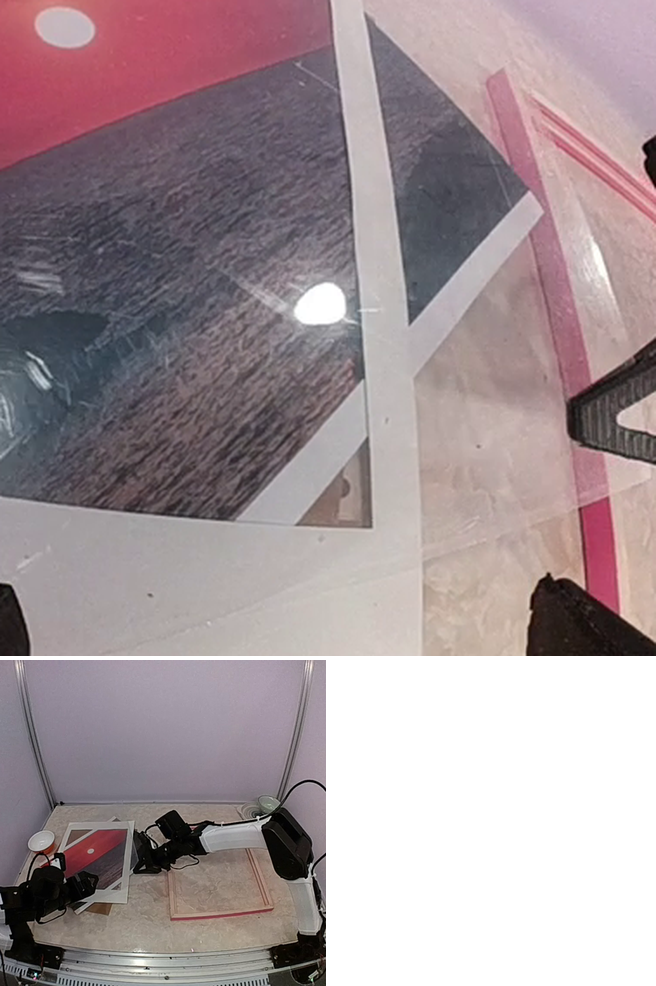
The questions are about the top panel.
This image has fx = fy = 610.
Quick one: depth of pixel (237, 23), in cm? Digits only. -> 27.2
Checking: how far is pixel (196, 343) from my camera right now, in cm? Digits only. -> 19.5
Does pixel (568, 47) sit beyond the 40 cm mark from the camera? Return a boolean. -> True
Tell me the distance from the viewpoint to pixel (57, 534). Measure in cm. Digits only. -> 14.6
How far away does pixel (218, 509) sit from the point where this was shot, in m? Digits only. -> 0.178
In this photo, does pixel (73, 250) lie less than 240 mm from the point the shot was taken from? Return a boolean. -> True
